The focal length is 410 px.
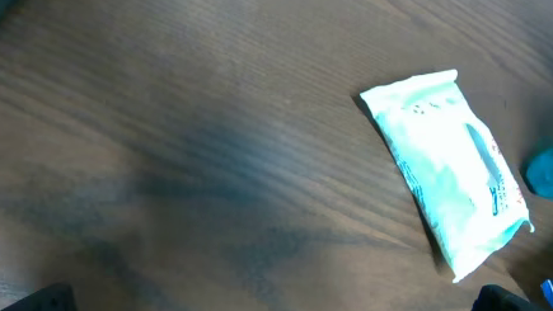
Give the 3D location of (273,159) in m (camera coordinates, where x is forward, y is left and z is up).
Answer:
(0.229, 0.002, -0.002)

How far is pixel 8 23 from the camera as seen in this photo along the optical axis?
0.640 ft

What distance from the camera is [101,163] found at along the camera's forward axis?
0.628 ft

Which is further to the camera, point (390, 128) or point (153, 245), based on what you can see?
point (390, 128)

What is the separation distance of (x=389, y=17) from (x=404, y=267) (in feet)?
0.600

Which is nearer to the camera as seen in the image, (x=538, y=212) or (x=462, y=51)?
(x=538, y=212)

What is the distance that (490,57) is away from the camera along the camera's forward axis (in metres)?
0.341

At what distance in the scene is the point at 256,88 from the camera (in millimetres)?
241

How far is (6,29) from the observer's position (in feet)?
0.635

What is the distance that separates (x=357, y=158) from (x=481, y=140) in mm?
74

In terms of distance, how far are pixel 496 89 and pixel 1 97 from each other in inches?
13.14

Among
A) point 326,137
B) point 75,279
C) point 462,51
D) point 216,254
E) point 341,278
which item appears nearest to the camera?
point 75,279

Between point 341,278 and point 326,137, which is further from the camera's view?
point 326,137

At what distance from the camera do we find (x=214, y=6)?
249mm

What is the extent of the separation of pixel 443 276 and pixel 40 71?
0.247 metres

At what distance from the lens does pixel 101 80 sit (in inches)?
8.06

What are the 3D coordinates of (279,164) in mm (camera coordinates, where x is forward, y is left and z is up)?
(229, -1, -5)

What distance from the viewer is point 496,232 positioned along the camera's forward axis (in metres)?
0.231

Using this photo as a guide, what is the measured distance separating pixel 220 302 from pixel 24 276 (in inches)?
3.28

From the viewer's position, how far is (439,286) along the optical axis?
24.4 cm

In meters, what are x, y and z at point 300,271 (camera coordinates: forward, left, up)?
(0.213, -0.012, -0.060)

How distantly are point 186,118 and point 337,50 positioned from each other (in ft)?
0.389

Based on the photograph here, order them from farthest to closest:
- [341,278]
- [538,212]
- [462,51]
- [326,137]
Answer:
[462,51]
[538,212]
[326,137]
[341,278]
